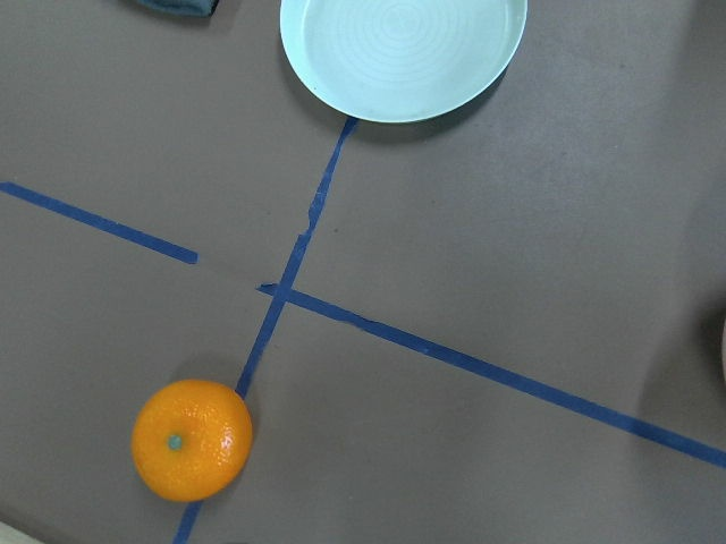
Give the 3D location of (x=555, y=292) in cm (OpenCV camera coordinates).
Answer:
(13.3, 1.6, 36.4)

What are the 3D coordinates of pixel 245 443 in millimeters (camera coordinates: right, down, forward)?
(-77, 114, 343)

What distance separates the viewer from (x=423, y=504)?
35.0 centimetres

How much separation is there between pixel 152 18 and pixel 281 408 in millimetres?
343

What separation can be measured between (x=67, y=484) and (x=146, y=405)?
4.43 inches

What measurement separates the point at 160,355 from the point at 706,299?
1.266ft

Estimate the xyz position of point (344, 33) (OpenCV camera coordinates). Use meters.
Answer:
(-0.015, -0.188, 0.416)

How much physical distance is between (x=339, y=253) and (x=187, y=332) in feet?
0.421

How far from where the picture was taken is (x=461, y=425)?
1.169 feet

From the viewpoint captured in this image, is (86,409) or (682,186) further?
(86,409)

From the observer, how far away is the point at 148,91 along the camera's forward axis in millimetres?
432

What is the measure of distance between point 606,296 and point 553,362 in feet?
0.192

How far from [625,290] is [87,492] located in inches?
16.05

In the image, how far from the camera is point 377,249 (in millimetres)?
384

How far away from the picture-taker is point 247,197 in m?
0.404

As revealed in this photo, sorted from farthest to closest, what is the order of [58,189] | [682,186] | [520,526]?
1. [58,189]
2. [682,186]
3. [520,526]

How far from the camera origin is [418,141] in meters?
0.395

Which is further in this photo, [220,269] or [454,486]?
[220,269]

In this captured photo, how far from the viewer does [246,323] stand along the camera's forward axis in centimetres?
38.7

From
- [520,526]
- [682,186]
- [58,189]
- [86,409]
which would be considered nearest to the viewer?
[520,526]

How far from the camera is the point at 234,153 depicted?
0.412m

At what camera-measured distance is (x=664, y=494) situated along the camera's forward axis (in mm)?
334

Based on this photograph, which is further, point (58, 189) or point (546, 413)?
point (58, 189)
